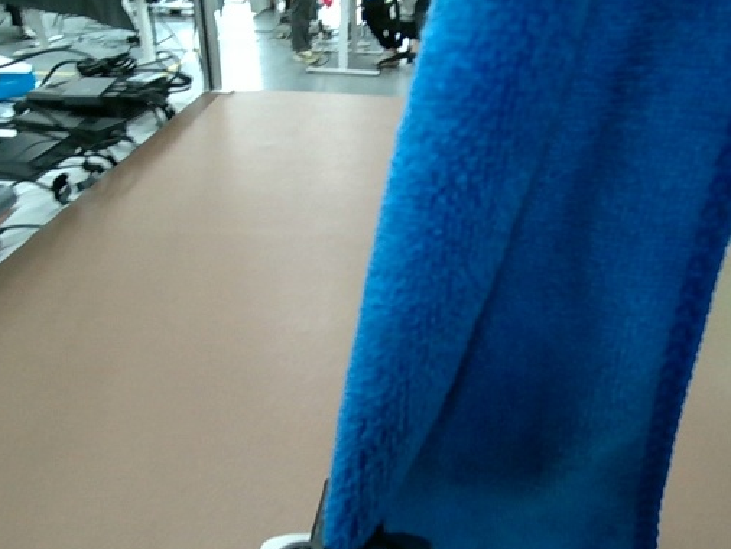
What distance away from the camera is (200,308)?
1.951ft

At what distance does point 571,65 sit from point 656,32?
0.020m

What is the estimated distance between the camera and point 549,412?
0.417 feet

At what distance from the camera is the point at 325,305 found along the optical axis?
1.984 feet

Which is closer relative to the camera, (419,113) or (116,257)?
(419,113)

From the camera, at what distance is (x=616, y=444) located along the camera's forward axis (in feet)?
0.408

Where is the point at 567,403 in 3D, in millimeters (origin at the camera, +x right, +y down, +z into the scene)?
(46, 30, 126)

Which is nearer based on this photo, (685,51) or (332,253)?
(685,51)

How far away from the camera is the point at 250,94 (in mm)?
1418

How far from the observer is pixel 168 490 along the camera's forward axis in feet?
1.290

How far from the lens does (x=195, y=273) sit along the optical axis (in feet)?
2.161

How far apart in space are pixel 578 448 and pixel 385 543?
0.164ft

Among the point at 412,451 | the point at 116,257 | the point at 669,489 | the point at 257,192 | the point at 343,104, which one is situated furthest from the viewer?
the point at 343,104

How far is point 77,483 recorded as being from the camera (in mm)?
398

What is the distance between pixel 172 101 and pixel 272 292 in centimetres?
88.9

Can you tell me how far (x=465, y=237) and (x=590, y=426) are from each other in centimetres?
5.9

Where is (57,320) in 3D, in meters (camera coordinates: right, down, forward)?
(-0.310, 0.047, 0.572)

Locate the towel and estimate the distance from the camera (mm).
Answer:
(558, 236), 116 mm
